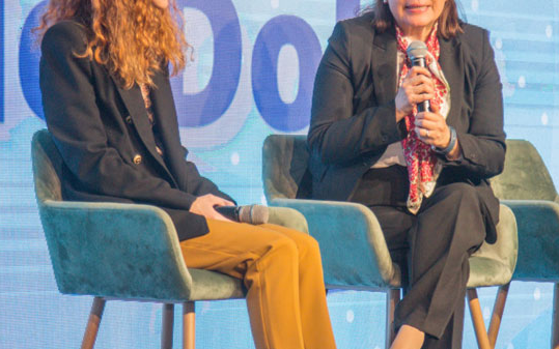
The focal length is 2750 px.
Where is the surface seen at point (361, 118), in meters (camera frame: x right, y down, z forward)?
(0.20, -0.14, 6.65)

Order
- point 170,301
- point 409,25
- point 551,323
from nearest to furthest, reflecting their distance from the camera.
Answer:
point 170,301, point 409,25, point 551,323

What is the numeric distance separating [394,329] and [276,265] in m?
0.73

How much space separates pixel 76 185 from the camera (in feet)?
20.2

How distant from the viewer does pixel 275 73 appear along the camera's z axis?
7970 mm

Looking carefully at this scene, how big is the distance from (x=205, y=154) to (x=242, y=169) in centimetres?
20

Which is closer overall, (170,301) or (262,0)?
(170,301)

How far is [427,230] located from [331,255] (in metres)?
0.38

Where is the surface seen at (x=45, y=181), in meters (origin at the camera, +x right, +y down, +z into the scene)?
(-0.52, 0.02, 6.15)

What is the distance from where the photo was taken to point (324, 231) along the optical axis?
22.0 feet

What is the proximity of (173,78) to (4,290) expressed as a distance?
92cm

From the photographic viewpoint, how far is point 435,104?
6750 mm

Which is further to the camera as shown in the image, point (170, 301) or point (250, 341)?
point (250, 341)

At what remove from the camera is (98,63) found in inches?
238

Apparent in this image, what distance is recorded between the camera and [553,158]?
30.6 feet

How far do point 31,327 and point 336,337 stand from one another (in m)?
1.48

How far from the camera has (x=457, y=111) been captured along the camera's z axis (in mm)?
6962

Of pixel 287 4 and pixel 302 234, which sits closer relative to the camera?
pixel 302 234

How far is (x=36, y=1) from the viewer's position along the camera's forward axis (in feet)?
22.8

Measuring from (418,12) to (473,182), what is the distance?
454 mm

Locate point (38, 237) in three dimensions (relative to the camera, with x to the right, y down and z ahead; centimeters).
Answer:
(-61, 16, 700)

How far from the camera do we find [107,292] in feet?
19.9

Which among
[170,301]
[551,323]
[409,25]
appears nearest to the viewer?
[170,301]
